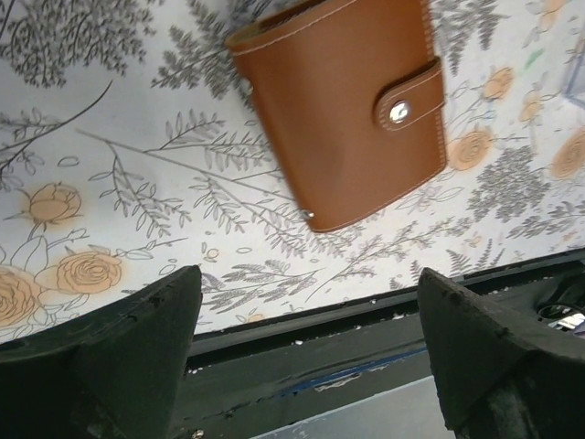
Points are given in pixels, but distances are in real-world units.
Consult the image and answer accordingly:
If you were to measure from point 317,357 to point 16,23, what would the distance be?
0.269 meters

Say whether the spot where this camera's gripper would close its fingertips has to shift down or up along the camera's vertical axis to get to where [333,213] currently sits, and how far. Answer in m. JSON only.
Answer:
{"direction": "up", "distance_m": 0.023}

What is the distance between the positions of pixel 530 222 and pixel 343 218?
0.198 meters

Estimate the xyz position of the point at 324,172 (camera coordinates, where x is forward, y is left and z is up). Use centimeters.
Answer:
(17.7, -1.5, 2.1)

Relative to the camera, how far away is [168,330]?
0.117 metres

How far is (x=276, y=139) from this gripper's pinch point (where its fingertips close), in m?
0.057

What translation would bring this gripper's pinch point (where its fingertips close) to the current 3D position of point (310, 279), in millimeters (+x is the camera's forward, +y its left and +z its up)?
(97, -6, -17)

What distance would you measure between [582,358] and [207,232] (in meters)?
0.162

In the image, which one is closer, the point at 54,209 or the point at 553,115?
the point at 54,209

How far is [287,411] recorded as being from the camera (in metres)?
0.334

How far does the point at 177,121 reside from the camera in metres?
0.157

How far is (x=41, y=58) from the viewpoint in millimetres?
129

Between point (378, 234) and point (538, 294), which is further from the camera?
point (538, 294)

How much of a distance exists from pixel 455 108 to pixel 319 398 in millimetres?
265

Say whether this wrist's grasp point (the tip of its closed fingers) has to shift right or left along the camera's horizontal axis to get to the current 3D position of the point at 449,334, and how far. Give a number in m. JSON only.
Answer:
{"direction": "right", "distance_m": 0.040}

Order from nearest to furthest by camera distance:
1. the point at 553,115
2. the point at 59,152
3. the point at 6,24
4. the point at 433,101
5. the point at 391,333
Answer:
the point at 6,24
the point at 59,152
the point at 433,101
the point at 553,115
the point at 391,333

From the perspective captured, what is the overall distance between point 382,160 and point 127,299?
126 millimetres

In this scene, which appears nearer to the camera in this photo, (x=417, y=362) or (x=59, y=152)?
(x=59, y=152)

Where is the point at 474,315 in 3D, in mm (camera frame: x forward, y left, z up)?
(94, -45, -24)

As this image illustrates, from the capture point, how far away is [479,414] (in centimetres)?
9.0

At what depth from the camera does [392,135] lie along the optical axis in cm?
17.7

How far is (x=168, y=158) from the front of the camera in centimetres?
16.5

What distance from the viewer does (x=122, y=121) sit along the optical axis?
5.89 inches

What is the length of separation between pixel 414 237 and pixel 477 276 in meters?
0.116

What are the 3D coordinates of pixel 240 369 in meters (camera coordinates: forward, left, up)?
(0.275, 0.036, -0.105)

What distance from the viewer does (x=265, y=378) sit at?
0.961 feet

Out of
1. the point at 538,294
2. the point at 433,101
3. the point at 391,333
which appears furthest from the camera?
the point at 538,294
